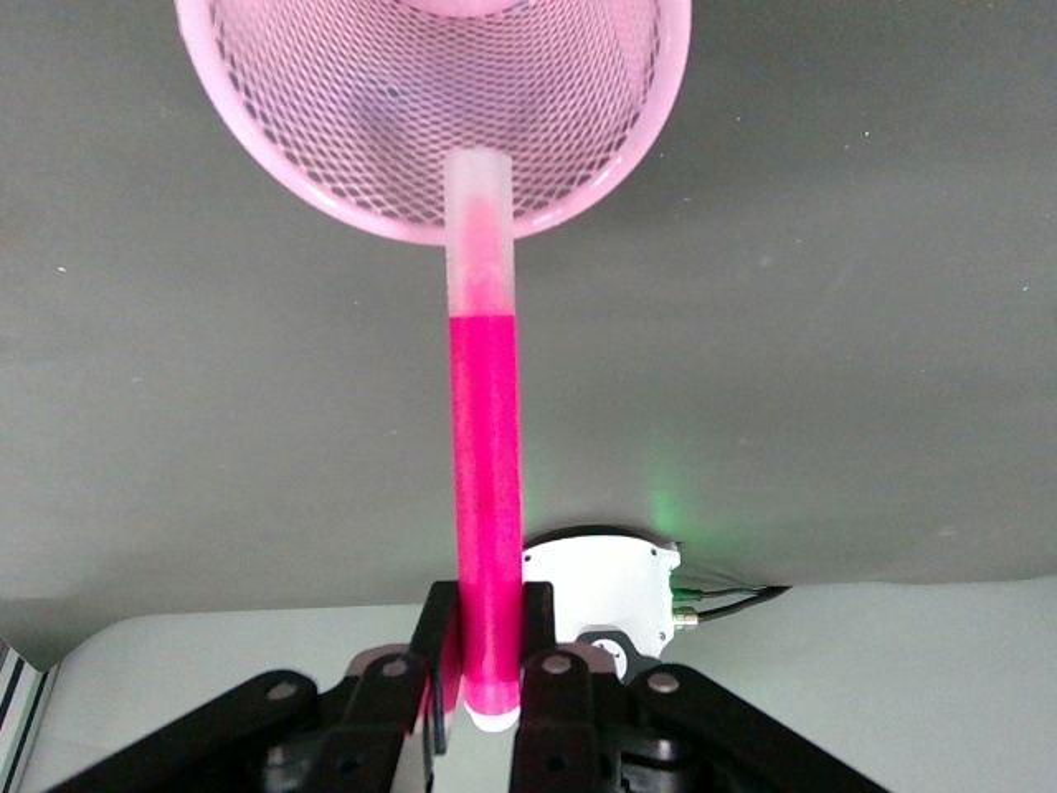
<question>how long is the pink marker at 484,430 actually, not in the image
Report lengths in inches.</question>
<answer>5 inches.</answer>
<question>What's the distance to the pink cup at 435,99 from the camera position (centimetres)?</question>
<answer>18 centimetres.</answer>
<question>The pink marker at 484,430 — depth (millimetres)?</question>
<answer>136 millimetres.</answer>
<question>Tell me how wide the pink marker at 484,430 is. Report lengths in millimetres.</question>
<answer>15 millimetres.</answer>
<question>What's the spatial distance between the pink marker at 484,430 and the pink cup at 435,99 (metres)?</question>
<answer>0.10 metres.</answer>
